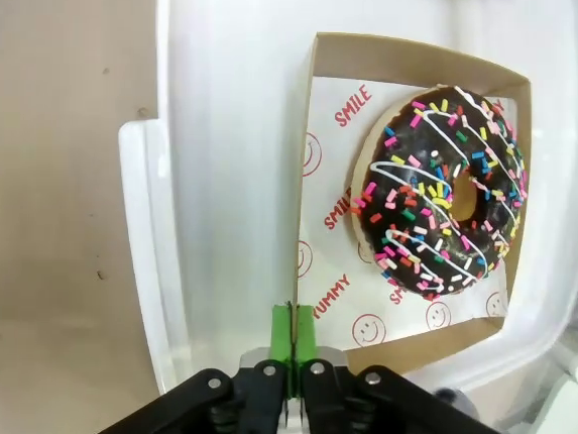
Question: Any idea how far pixel (82, 254) is from pixel (195, 277) (inches)? Round it. Just the number.
Answer: 2

Question: Point to the brown cardboard holder, then give the depth in inches. It may not be in the frame, in which case answer "missing".
Answer: (410, 63), 5 in

Question: What is the depth value of pixel (365, 226) (inches)? Round it. Just the number.
Answer: 6

